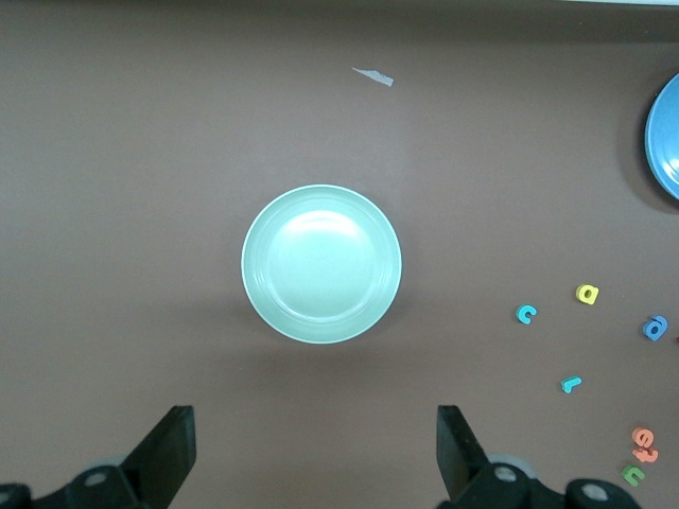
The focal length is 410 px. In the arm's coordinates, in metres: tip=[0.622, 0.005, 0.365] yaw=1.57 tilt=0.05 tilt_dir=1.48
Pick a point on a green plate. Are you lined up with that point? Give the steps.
Green plate: at (321, 263)
Going straight down, the gripper lands at: (321, 281)
Gap right in the image ≈ 0.002 m
Gap up in the image ≈ 0.023 m
Image right, in the arm's axes = (cos(yaw), sin(yaw)) = (cos(1.57), sin(1.57)) = (0.001, 1.000)
Image up, in the arm's axes = (-sin(yaw), cos(yaw)) = (-1.000, 0.001)
Move = gap right * image right + gap up * image up = 0.002 * (0.001, 1.000) + 0.023 * (-1.000, 0.001) = (-0.023, 0.002) m
Goal = tip + move = (0.622, 0.005) + (-0.023, 0.002) = (0.599, 0.007) m
Distance to move = sqrt((-0.023)^2 + 0.002^2) = 0.023 m
Lined up (within 0.02 m)? 0.023 >= 0.02, so no
